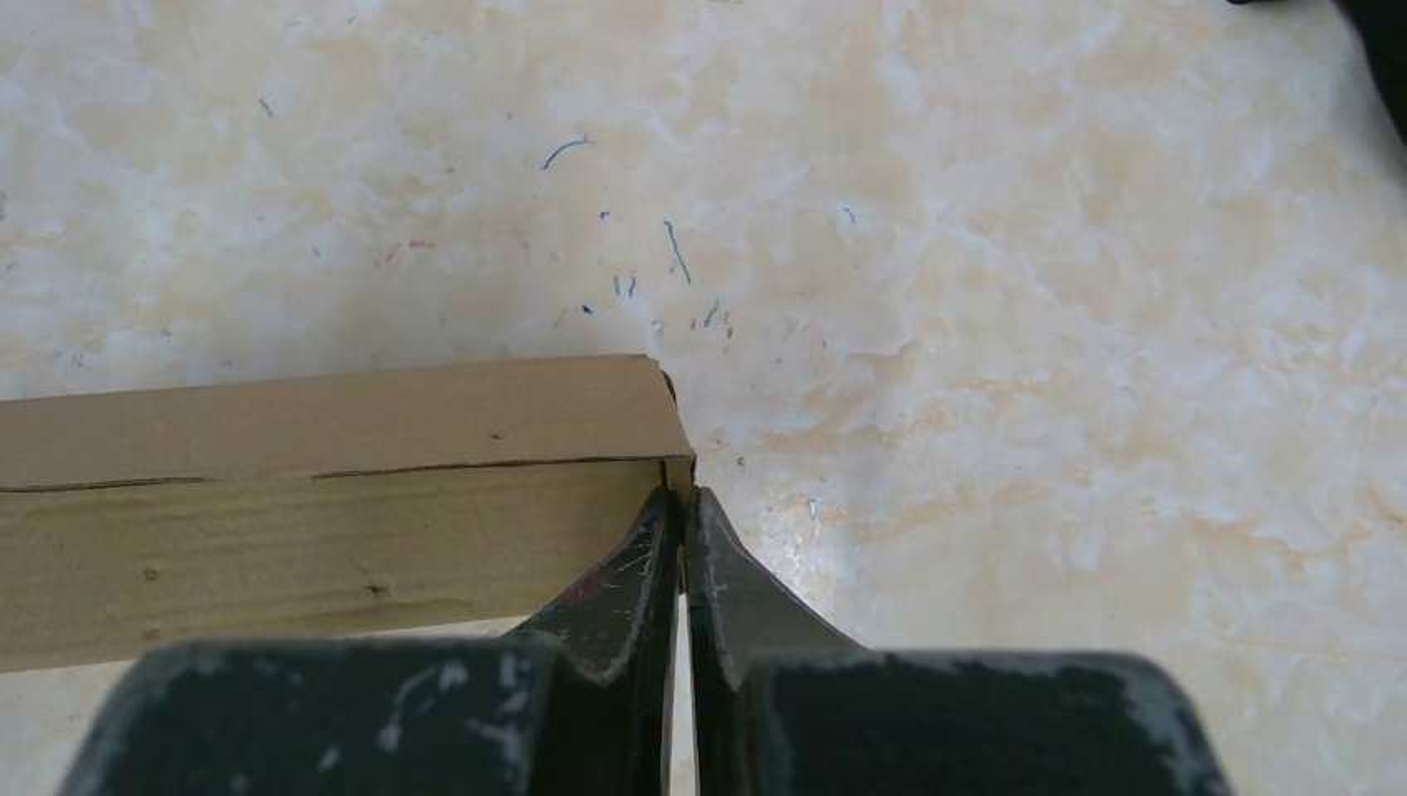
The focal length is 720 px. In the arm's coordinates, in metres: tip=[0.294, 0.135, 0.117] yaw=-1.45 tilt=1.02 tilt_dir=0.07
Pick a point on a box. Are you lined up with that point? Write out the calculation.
Box: at (402, 498)
Where the gripper would land if lowered vertically: (663, 505)
Gap right in the image ≈ -0.058 m
Gap up in the image ≈ 0.000 m
Image right, in the arm's axes = (cos(yaw), sin(yaw)) = (cos(-1.45), sin(-1.45)) = (0.121, -0.993)
Image up, in the arm's axes = (-sin(yaw), cos(yaw)) = (0.993, 0.121)
Move = gap right × image right + gap up × image up = -0.058 × (0.121, -0.993) + 0.000 × (0.993, 0.121) = (-0.007, 0.058) m
Goal = tip + move = (0.294, 0.135) + (-0.007, 0.058) = (0.287, 0.193) m
Distance to move = √((-0.007)² + 0.058²) = 0.058 m
Lined up (within 0.02 m)? 0.058 ≥ 0.02, so no
